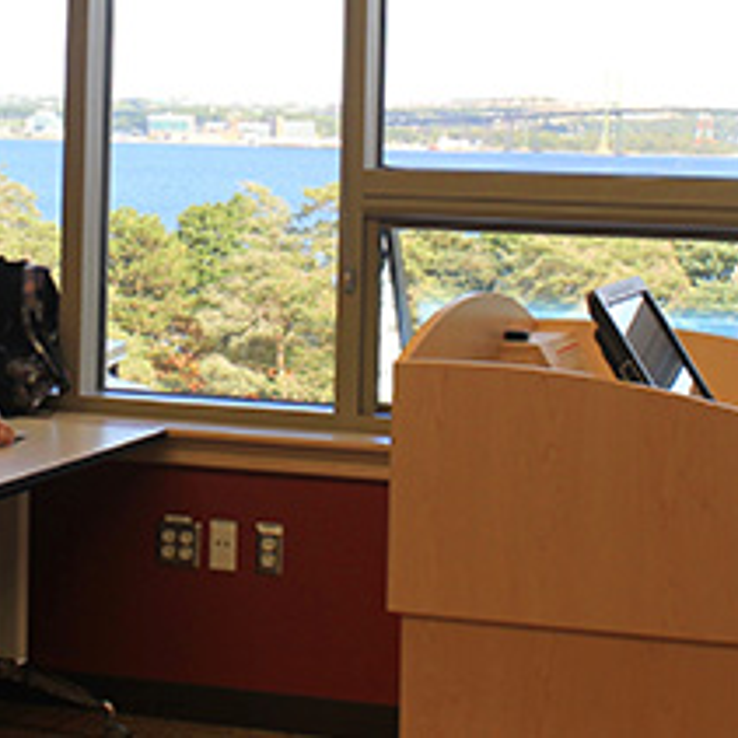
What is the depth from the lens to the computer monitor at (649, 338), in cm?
391.8
